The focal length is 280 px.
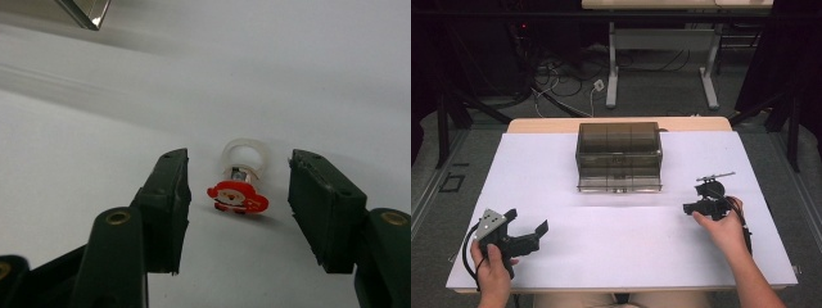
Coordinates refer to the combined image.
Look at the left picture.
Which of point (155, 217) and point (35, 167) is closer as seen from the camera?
point (155, 217)

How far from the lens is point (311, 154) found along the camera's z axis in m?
0.09

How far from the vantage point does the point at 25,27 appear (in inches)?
6.80

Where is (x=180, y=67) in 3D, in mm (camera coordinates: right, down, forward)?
(-13, -46, 148)

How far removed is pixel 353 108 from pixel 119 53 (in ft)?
0.41

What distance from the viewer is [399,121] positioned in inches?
4.80

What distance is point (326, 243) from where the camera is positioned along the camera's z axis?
70 millimetres

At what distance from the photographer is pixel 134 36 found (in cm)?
15.8

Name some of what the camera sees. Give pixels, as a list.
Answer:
- santa ring (238, 181)

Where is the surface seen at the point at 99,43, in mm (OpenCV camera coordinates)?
(-60, -63, 160)

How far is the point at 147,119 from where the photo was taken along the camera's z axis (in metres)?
0.14

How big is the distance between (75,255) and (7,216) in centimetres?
10.3

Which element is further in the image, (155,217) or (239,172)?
(239,172)

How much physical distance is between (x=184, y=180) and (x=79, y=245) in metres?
0.07

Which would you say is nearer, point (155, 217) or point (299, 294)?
point (155, 217)

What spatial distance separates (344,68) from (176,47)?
87mm

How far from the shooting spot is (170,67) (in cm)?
14.9

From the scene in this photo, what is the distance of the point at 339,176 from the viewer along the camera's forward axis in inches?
3.03
